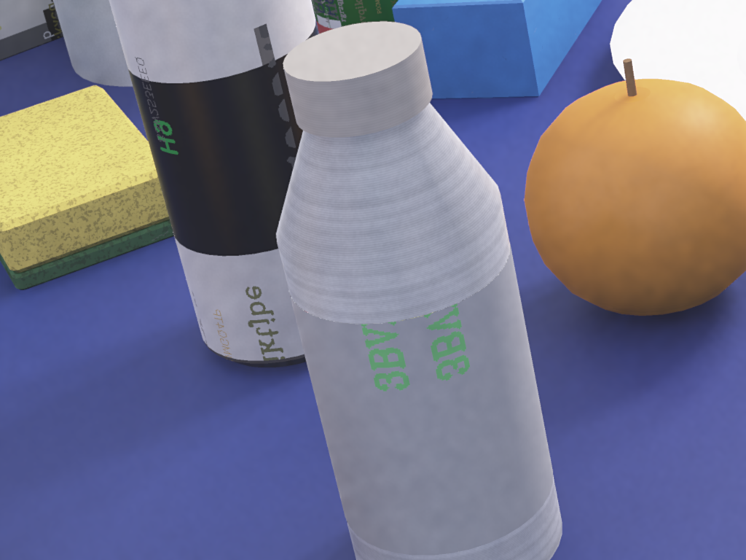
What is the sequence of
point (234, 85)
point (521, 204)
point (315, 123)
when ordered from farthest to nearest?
point (521, 204), point (234, 85), point (315, 123)

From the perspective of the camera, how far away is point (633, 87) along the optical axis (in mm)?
545

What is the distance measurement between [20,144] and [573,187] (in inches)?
9.42

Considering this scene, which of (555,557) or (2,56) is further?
(2,56)

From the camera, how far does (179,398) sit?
0.579 m

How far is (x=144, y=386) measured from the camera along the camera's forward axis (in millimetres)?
589

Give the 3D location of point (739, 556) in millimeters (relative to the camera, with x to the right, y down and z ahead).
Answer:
(84, 64, 468)

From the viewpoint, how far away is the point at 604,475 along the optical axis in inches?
19.93

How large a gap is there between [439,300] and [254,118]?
126 mm

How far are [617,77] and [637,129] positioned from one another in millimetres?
179

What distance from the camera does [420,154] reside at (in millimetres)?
431

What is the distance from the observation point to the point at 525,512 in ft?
1.539

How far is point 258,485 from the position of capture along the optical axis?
532 millimetres

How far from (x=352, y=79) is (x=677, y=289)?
0.507ft

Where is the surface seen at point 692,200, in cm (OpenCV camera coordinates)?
(8.3, -2.1, 53.0)

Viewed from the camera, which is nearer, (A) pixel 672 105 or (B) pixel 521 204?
(A) pixel 672 105

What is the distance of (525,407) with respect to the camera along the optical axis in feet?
1.516
